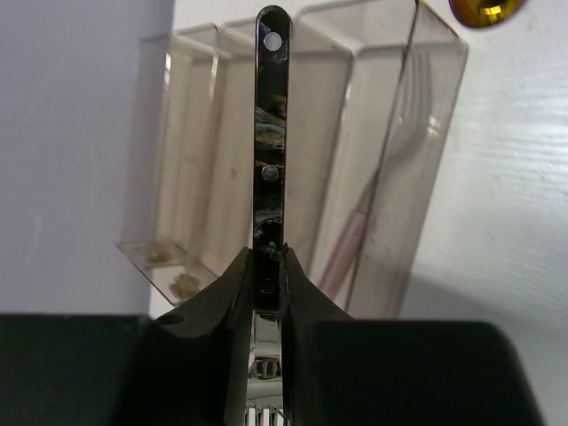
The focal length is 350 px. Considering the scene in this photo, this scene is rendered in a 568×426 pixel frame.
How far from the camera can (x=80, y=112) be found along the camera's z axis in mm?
418

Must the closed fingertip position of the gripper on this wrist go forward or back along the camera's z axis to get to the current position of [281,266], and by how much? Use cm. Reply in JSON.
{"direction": "back", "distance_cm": 2.8}

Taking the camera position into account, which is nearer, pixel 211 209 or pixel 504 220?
pixel 504 220

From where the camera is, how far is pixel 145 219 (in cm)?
49.7

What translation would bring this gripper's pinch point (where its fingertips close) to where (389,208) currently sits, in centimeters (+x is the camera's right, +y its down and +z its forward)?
(7.3, -2.3, 7.0)

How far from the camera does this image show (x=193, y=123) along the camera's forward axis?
0.397 meters

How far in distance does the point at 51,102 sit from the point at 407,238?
0.418 m

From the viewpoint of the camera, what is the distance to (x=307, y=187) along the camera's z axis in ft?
0.890

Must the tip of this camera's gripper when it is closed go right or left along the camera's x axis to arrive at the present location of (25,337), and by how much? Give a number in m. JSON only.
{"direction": "left", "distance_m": 0.019}

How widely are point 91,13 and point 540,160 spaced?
1.560ft

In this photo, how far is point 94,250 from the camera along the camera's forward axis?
0.462 meters

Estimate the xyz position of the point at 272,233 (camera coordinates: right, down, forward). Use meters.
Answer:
(-0.004, 0.006, 0.128)

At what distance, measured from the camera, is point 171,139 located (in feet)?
1.349

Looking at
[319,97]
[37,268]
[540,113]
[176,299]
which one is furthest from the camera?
[37,268]

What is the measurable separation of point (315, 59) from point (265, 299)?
0.676 feet

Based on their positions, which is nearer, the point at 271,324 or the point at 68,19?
the point at 271,324

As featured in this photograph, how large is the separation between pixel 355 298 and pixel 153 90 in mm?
394

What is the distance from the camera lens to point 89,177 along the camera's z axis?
0.440 metres

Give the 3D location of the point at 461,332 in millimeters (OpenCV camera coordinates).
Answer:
(17, 11, 34)

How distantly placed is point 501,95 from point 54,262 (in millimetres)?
491

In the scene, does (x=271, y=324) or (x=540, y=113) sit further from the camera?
(x=540, y=113)

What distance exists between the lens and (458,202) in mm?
190

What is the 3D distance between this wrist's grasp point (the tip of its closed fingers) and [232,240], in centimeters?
20.0

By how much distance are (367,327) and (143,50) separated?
51.3 centimetres

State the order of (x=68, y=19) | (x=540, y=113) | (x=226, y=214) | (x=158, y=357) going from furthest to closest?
(x=68, y=19)
(x=226, y=214)
(x=540, y=113)
(x=158, y=357)

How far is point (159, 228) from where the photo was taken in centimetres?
43.1

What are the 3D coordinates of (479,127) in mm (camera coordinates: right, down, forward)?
(103, -48, 181)
